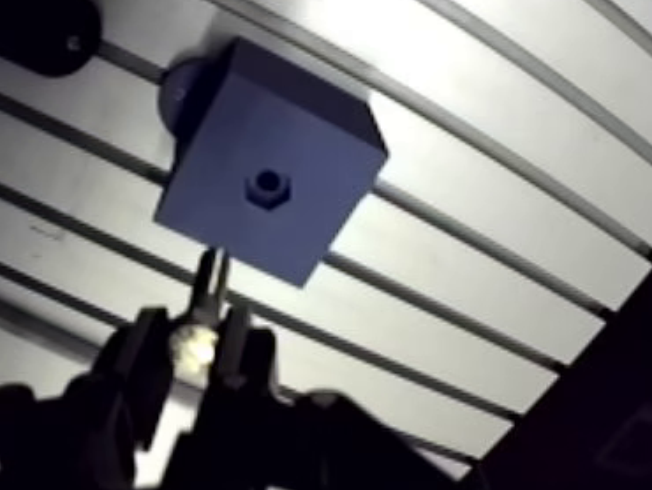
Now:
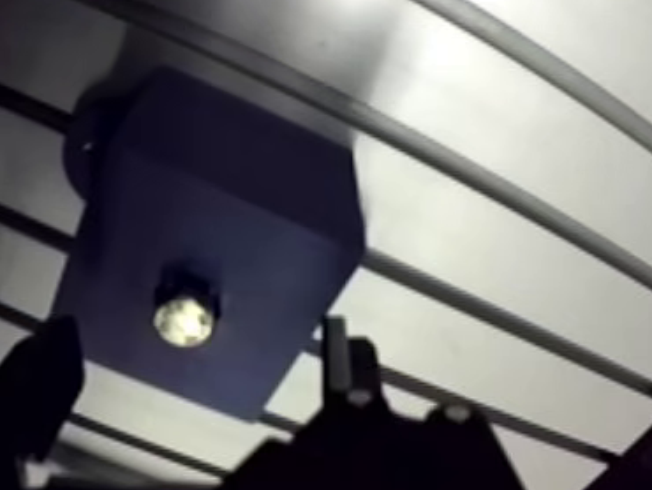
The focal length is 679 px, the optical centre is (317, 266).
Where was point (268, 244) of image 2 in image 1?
[325, 145]
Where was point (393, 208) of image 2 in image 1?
[393, 146]
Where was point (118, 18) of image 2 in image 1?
[206, 0]
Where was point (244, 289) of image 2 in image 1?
[305, 178]
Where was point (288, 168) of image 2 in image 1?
[331, 103]
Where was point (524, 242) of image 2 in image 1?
[487, 175]
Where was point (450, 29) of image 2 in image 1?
[437, 18]
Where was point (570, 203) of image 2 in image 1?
[520, 146]
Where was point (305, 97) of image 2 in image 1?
[335, 63]
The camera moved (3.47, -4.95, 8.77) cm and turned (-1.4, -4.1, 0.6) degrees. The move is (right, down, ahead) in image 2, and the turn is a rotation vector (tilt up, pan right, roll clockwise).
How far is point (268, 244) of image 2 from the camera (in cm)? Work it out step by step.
Same point in image 1: (325, 145)
Lens distortion: small
With the camera's turn undone = (325, 145) rotated by (1.4, 4.1, -0.6) degrees = (373, 127)
Parallax in y = 127 - 244 = -117 px
Pixels from centre = 127 - 266 = -139 px
Depth = (focal length * move down - pixels from centre * move ahead) / parallax = (679 * (-4.95) - (-139) * 8.77) / (-117) = (-3361.05 - (-1219.03)) / (-117) = -2142.02 / (-117) = 18.3 cm
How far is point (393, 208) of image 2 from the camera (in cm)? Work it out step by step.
Same point in image 1: (393, 146)
Lens distortion: small
With the camera's turn undone = (393, 146) rotated by (1.4, 4.1, -0.6) degrees = (442, 126)
Parallax in y = 126 - 208 = -82 px
Pixels from centre = 126 - 266 = -140 px
Depth = (focal length * move down - pixels from centre * move ahead) / parallax = (679 * (-4.95) - (-140) * 8.77) / (-82) = (-3361.05 - (-1227.8)) / (-82) = -2133.25 / (-82) = 26.0 cm
